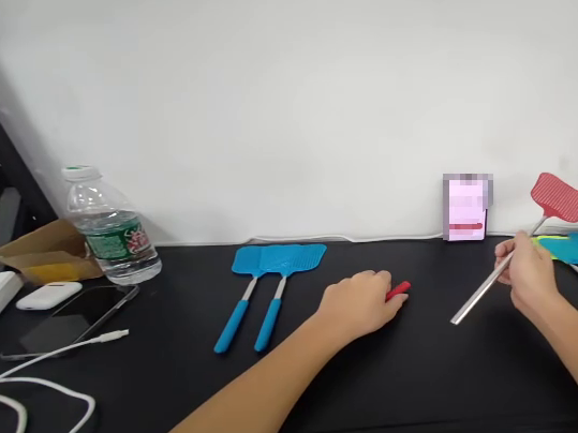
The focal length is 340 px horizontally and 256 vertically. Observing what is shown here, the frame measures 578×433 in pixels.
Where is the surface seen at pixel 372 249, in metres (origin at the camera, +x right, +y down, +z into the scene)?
(0.145, 0.080, 0.612)

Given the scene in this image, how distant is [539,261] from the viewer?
317 millimetres

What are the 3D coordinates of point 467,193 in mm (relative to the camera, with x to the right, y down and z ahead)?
(312, -53, 555)

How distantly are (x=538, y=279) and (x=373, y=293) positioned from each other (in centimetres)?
18.5

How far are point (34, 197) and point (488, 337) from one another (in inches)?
29.94

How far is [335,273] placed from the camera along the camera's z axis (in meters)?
0.565

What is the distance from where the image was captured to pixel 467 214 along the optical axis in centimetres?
56.6

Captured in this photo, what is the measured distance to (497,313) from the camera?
0.392 meters

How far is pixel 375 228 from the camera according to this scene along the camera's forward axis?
611 millimetres

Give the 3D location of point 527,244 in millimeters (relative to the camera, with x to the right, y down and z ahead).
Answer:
(274, 49, 344)

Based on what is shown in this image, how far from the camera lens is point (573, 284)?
0.411 meters

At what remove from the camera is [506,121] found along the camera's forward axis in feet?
1.524

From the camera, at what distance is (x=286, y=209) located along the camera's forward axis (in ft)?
2.093

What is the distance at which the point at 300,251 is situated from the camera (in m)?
0.640

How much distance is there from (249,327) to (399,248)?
0.286 meters

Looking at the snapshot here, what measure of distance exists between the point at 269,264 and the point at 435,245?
0.287 m

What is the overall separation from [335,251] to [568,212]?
1.296ft
